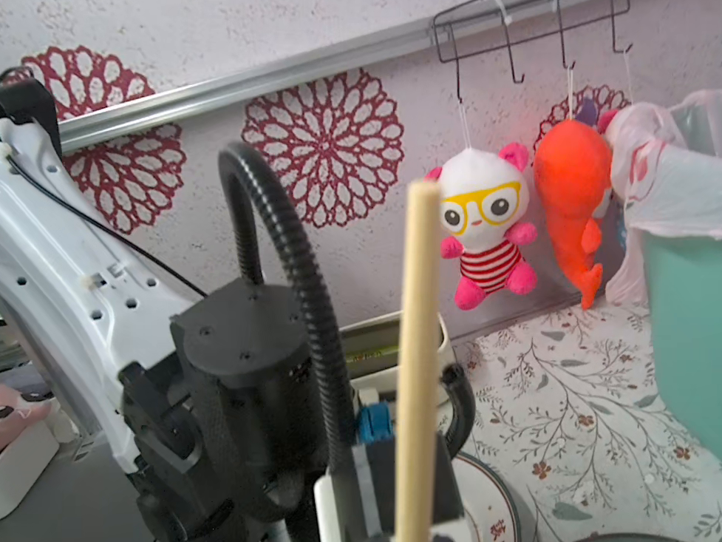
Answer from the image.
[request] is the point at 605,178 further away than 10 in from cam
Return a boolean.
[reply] True
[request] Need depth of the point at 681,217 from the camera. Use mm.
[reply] Approximately 314 mm.
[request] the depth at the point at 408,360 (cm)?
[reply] Approximately 6.9 cm.
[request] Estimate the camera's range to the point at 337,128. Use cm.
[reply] Approximately 65.4 cm.
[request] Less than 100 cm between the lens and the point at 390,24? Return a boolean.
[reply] True
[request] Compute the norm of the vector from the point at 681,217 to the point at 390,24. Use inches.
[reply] Approximately 16.8 in.
